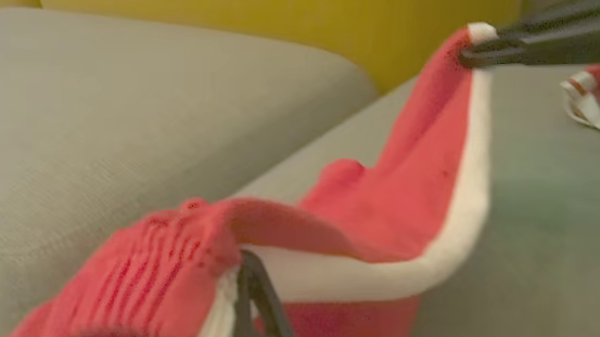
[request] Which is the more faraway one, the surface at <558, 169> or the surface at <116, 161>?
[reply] The surface at <116, 161>.
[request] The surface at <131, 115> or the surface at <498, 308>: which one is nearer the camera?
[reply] The surface at <498, 308>.
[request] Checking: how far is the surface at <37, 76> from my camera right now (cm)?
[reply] 68.8 cm.
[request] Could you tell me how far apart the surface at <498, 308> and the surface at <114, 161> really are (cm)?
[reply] 36.6 cm.
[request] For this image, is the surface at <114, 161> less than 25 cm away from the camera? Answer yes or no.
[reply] No.
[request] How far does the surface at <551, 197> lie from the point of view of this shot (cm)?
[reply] 33.2 cm.
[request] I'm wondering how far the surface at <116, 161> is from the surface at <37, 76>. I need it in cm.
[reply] 28.9 cm.
